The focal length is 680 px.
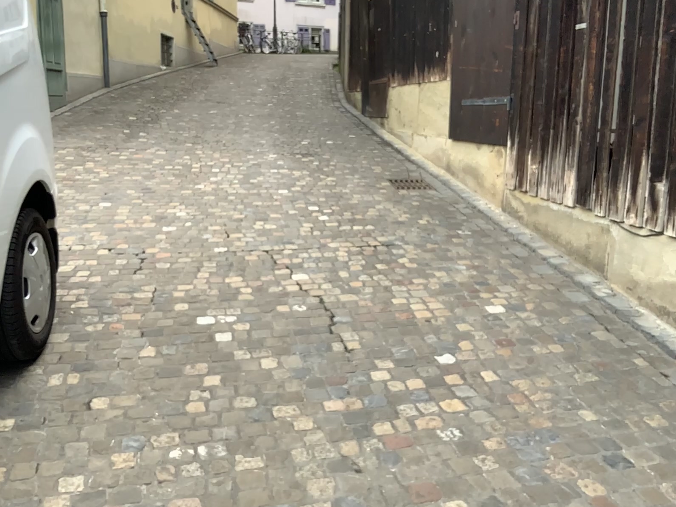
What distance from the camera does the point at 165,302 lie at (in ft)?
12.2

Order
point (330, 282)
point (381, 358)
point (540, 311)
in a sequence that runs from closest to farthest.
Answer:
1. point (381, 358)
2. point (540, 311)
3. point (330, 282)

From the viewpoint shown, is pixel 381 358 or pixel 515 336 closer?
pixel 381 358

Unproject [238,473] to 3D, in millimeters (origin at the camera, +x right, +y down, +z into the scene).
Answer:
(-339, 751, 2346)

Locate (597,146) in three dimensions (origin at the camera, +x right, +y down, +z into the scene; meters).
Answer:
(1.58, -0.65, 4.12)

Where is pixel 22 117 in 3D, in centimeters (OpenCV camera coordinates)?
(-127, -55, 273)

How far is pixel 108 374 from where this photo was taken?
2948 millimetres

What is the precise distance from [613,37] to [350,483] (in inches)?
119

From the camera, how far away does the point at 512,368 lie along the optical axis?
3.11 m

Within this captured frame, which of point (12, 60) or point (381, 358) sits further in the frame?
point (381, 358)

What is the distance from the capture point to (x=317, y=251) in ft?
15.2

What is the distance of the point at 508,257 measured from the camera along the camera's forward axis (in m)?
4.65

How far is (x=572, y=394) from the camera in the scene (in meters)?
2.91

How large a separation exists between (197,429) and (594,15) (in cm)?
336

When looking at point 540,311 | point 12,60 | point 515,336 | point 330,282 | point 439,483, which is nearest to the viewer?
point 439,483

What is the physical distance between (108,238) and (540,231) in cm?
308

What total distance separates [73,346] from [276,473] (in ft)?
4.44

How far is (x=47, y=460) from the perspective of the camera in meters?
2.36

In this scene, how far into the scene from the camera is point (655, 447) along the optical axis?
2.54 metres

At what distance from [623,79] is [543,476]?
2.46m

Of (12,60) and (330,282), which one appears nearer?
(12,60)

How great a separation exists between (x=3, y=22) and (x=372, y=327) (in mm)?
2156

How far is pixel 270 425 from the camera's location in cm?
263
